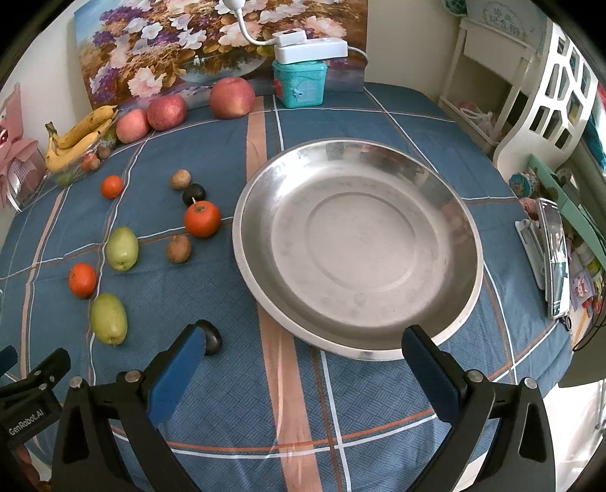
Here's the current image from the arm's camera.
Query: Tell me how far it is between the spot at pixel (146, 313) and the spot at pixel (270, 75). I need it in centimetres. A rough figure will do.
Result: 43 centimetres
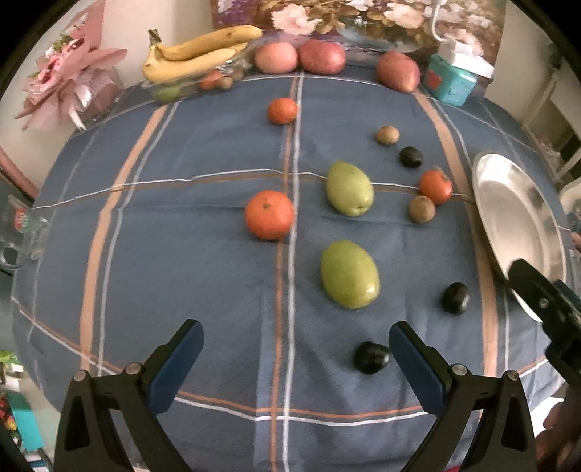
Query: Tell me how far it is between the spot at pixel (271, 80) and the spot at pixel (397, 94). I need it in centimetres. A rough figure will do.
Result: 20 centimetres
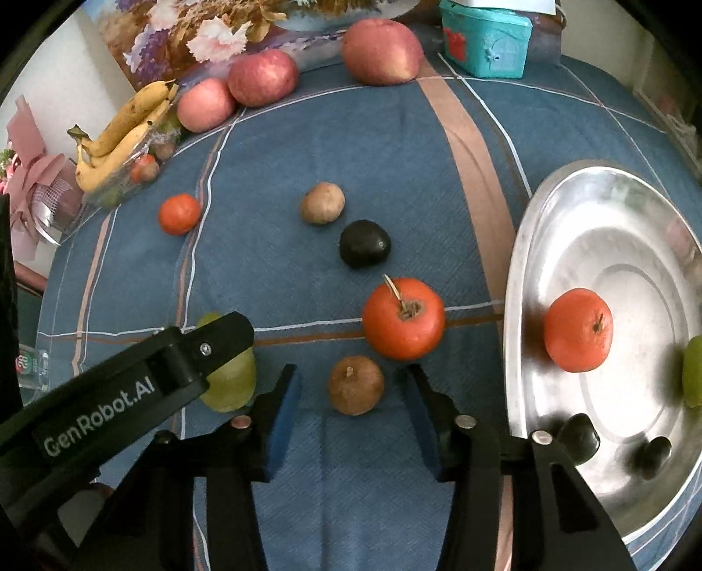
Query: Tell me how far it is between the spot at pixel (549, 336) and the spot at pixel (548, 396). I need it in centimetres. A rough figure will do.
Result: 3 centimetres
